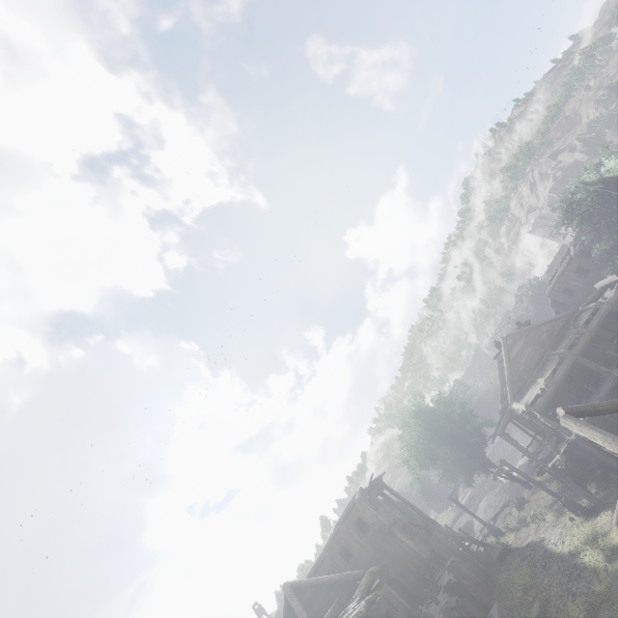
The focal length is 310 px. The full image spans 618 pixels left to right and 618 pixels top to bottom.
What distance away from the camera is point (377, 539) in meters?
21.7

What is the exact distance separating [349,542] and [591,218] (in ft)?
107

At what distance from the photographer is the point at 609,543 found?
14977mm

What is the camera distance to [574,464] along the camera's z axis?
24.1m

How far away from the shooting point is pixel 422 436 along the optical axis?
32875 millimetres

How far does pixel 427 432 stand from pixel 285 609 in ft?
69.0

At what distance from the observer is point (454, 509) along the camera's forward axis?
198ft

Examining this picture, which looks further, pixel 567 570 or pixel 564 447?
pixel 564 447

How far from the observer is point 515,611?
54.9 feet

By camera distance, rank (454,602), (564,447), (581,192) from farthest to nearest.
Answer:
(581,192), (564,447), (454,602)

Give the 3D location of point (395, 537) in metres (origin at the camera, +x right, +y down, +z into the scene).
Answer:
(5.94, 15.69, 21.23)

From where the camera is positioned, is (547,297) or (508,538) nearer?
(508,538)

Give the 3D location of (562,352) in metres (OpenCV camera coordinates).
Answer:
(17.01, 2.95, 20.73)

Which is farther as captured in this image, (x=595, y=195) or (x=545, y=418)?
(x=595, y=195)

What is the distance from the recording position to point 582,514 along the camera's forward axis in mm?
18281

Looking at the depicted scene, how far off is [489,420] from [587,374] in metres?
9.12

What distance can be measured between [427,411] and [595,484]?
45.3 feet

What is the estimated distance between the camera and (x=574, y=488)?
717 inches

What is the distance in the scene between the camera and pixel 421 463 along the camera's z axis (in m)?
30.7

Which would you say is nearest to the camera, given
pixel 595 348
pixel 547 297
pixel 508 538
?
pixel 595 348

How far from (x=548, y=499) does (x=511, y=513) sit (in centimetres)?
846

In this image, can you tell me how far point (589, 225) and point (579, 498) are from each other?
70.1ft

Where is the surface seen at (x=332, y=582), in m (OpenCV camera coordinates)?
(1.36, 15.77, 17.80)
